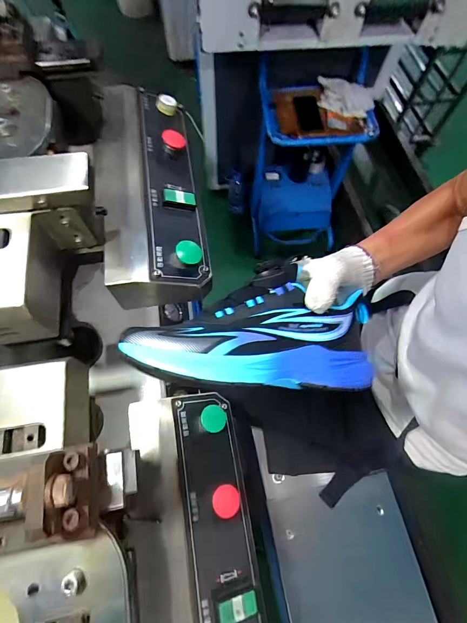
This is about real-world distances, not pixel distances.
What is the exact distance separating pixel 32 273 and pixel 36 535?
265mm

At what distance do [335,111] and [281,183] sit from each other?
0.416 metres

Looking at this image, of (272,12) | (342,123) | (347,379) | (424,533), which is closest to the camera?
(347,379)

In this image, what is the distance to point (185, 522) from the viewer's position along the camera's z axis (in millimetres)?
428

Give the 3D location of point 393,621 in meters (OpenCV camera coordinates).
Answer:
(0.282, 0.547, 0.567)

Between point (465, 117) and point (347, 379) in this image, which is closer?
point (347, 379)

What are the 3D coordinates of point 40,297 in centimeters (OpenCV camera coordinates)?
(-22.4, -1.6, 37.2)

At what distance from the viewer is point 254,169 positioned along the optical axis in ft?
4.988

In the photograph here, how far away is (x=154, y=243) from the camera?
0.476m

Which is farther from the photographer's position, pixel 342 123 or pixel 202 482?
pixel 342 123

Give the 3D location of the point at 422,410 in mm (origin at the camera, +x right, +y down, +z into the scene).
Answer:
(248, 129, 419)

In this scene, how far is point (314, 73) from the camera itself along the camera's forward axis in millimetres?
1178

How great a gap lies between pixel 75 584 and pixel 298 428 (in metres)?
0.400

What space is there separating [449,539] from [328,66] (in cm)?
141.6

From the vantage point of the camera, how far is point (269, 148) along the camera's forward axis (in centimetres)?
130.4

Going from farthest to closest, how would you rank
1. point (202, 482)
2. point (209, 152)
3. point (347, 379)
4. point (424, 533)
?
point (209, 152), point (424, 533), point (202, 482), point (347, 379)

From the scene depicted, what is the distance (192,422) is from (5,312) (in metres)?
0.284

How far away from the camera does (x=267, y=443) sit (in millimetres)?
604

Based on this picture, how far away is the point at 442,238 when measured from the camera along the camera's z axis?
0.428 metres

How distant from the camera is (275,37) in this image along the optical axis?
82.8 cm

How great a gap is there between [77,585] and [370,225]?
1728mm

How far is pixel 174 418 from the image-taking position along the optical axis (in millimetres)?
480

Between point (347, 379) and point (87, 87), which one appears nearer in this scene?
point (347, 379)
